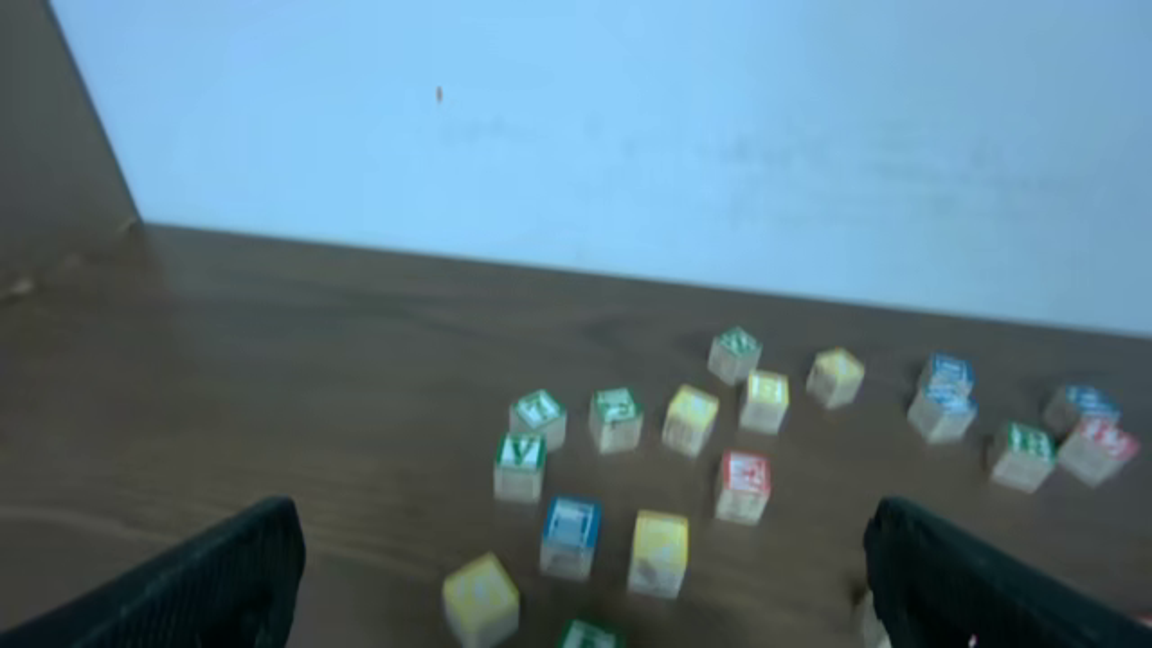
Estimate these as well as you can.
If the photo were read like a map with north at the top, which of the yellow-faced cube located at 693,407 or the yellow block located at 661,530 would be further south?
the yellow block
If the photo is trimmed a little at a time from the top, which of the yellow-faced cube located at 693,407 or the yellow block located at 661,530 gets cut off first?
the yellow-faced cube
